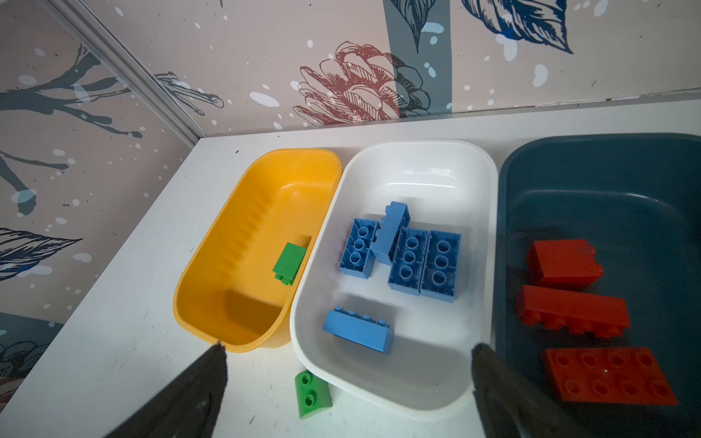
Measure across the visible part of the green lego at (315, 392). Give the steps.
True span ≈ 3.0 cm
Edges: (297, 396), (329, 390)
Span in the image = √((329 - 297)² + (396 - 390)²) = 33 px
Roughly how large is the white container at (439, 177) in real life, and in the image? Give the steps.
True span ≈ 24.3 cm
Edges: (369, 400), (443, 140)
Span in the image = √((443 - 369)² + (400 - 140)²) = 270 px
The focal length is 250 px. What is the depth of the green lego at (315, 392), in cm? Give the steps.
Depth = focal length × true span / span in the image = 250 × 3.0 / 33 = 22.7 cm
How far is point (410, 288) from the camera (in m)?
0.24
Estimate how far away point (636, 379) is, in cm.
16.8
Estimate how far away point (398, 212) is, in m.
0.28
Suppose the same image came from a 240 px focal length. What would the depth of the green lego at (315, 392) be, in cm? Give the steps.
Depth = focal length × true span / span in the image = 240 × 3.0 / 33 = 21.8 cm
